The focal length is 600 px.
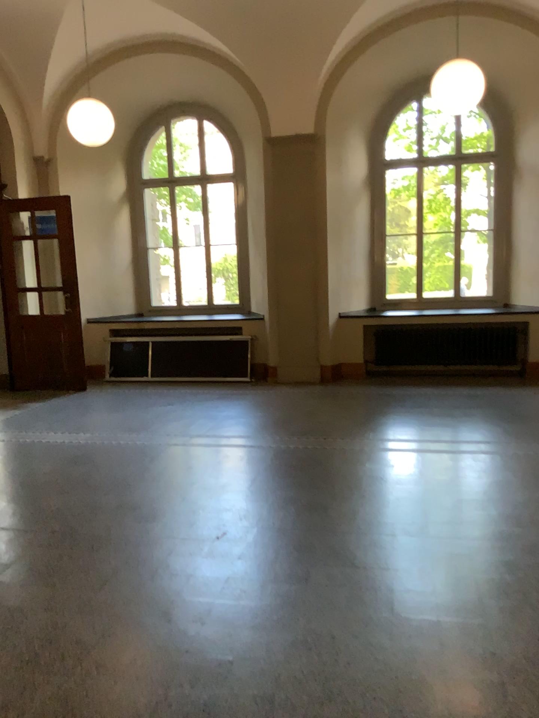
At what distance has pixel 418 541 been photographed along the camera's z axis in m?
3.28

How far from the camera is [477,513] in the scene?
362 cm

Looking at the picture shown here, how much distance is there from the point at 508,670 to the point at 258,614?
3.36ft

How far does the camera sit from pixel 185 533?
3.50 metres

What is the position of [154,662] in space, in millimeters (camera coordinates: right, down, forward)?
(-445, 1215, 2324)

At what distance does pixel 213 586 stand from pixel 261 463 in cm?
188

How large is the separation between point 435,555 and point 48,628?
75.1 inches

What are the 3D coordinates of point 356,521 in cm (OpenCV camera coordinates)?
(53, 102, 356)

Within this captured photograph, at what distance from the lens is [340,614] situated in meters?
2.60

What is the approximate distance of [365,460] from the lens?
15.4 feet

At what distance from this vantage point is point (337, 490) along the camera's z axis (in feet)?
13.4

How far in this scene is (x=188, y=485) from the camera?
14.1ft

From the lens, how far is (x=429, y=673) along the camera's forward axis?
2201mm

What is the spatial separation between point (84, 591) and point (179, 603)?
50 cm

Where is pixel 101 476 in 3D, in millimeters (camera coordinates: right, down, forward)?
(-1267, 953, 4508)

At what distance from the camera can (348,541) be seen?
3.30 m
